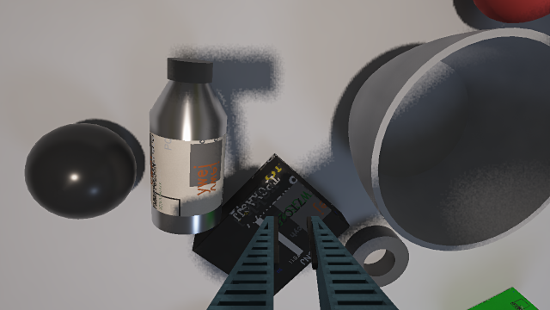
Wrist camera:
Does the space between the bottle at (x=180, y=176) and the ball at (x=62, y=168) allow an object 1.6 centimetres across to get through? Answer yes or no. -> no
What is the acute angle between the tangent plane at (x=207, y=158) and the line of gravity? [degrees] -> 56°
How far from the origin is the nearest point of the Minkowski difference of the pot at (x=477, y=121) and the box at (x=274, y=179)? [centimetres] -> 3.8 centimetres
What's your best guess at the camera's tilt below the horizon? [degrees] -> 69°
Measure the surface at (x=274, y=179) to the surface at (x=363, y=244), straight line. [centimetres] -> 11.3 centimetres
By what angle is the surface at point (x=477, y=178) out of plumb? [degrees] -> 13°
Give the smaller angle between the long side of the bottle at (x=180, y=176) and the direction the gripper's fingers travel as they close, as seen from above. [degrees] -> 84°
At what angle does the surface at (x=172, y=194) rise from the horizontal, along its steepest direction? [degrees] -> 17°
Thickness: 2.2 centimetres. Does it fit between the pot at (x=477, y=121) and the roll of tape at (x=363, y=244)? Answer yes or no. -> yes
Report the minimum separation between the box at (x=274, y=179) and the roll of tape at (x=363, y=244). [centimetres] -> 2.9 centimetres
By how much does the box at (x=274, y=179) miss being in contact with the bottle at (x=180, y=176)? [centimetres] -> 0.4 centimetres
